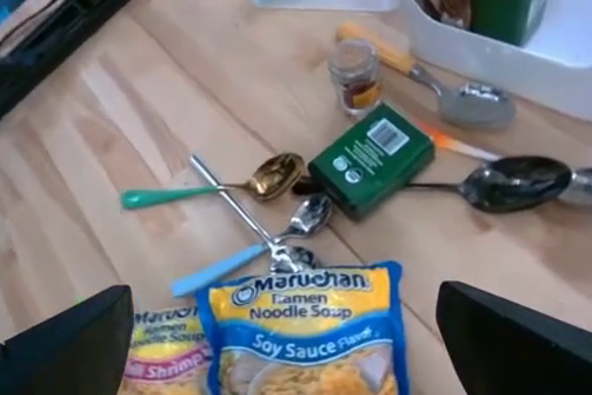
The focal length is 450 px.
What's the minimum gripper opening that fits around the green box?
About 82 mm.
